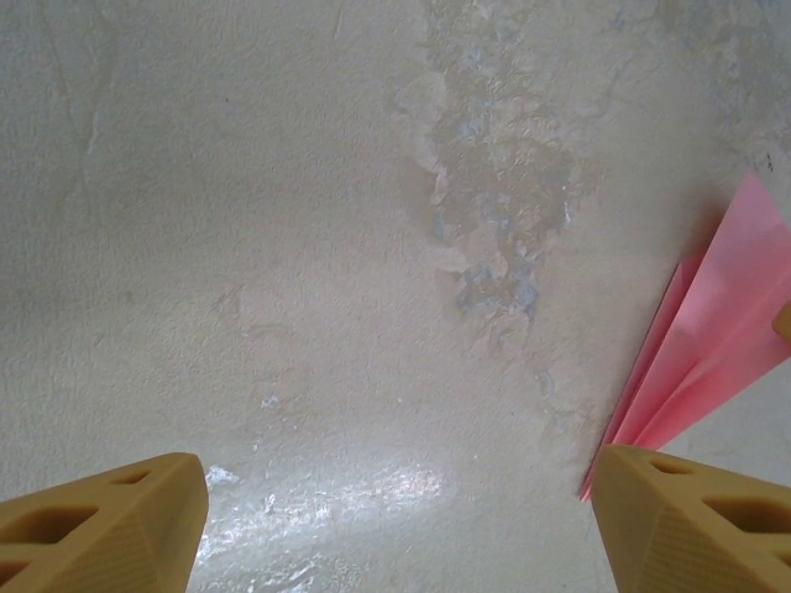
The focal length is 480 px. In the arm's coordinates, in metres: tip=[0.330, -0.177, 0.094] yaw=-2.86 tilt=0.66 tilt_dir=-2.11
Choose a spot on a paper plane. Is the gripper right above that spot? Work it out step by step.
Paper plane: at (723, 340)
Where the gripper would land: (280, 389)
Gap right in the picture ≈ 0.237 m
Gap up in the picture ≈ 0.005 m
Picture right, in the arm's axes = (cos(yaw), sin(yaw)) = (cos(-2.86), sin(-2.86)) = (-0.961, -0.278)
Picture up, in the arm's axes = (-sin(yaw), cos(yaw)) = (0.278, -0.961)
Move = gap right × picture right + gap up × picture up = 0.237 × (-0.961, -0.278) + 0.005 × (0.278, -0.961) = (-0.226, -0.071) m
New position = tip + move = (0.330, -0.177) + (-0.226, -0.071) = (0.104, -0.248) m
Length of the move = √((-0.226)² + (-0.071)²) = 0.237 m
Lined up (within 0.02 m)? 0.237 ≥ 0.02, so no
